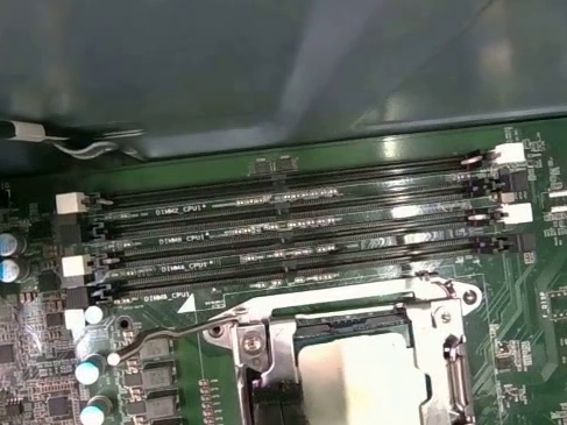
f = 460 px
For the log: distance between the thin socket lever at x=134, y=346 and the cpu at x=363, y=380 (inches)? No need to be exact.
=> 3 in
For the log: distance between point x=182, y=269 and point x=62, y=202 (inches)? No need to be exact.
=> 2 in
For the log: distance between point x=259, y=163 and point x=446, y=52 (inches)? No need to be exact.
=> 3 in
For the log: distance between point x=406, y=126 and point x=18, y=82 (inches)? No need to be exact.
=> 5 in
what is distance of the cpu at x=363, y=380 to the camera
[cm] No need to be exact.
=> 16 cm
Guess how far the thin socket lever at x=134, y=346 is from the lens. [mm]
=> 158 mm
